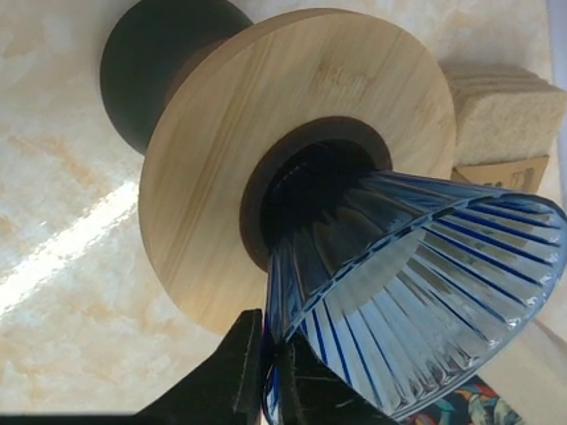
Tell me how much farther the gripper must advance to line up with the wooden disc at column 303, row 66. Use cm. 5.5 centimetres
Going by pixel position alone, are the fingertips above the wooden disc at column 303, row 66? no
